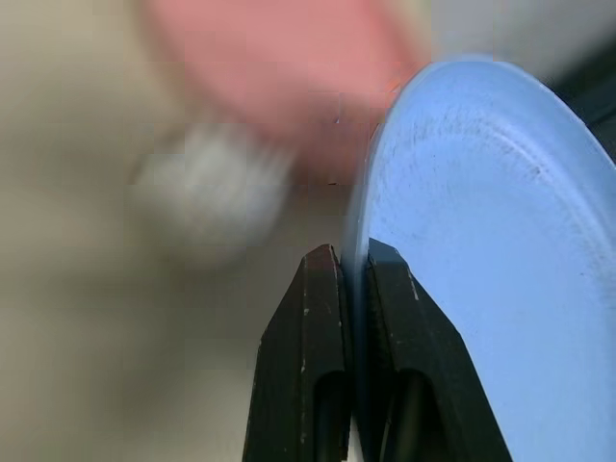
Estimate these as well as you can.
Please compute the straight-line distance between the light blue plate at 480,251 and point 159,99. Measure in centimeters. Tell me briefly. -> Straight-line distance, the light blue plate at 480,251 to point 159,99: 16.3 centimeters.
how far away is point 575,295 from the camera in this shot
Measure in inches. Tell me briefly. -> Seen from the camera, point 575,295 lies at a depth of 7.1 inches.
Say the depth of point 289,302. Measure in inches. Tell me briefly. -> The range from the camera to point 289,302 is 2.8 inches.
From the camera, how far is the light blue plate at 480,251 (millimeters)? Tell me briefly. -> The light blue plate at 480,251 is at a depth of 145 millimeters.
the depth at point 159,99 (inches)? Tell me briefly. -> From where the picture was taken, point 159,99 is about 7.4 inches away.
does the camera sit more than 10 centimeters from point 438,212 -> Yes
